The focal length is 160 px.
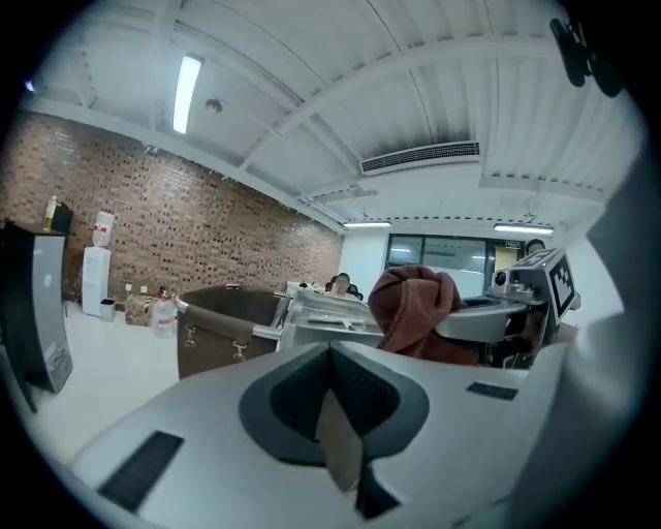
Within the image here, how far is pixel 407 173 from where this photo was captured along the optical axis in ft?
7.58

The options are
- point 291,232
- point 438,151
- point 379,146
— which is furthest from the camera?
point 291,232

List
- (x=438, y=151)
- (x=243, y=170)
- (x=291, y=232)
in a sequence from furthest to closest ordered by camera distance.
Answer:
(x=291, y=232), (x=243, y=170), (x=438, y=151)

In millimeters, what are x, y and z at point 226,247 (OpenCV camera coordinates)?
(-2692, -393, 3458)

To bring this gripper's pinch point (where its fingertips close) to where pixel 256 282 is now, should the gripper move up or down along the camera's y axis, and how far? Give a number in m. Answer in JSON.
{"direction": "down", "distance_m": 0.504}

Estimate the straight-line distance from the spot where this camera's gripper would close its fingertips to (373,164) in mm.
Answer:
3013

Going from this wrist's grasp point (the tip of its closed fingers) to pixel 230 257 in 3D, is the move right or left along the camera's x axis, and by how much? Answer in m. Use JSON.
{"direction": "left", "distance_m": 2.637}

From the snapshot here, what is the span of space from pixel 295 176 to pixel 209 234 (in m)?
2.70

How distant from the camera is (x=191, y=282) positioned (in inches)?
111.64

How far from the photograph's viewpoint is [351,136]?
235.7 centimetres

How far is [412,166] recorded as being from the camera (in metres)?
2.15

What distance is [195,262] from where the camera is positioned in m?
2.90

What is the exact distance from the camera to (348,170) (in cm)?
339.2

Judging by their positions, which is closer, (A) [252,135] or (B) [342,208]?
(A) [252,135]

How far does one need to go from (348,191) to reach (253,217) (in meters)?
2.80

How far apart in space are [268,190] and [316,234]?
2.35m

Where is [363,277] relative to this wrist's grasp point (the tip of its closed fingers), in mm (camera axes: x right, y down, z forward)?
(1143, 513, 5943)

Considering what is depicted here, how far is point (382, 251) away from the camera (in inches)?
226.35

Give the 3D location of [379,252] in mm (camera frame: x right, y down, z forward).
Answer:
(1750, -401, 5819)

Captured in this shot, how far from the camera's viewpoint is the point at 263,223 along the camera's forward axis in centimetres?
420.6

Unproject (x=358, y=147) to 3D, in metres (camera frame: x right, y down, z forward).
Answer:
(0.483, -2.240, 2.582)

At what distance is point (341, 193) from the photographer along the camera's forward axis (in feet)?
14.85

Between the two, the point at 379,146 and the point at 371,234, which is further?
the point at 371,234

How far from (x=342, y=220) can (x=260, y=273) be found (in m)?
3.71

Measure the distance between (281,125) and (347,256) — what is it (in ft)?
17.03

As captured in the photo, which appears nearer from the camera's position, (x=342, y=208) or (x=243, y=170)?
(x=243, y=170)

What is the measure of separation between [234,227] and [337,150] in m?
3.07
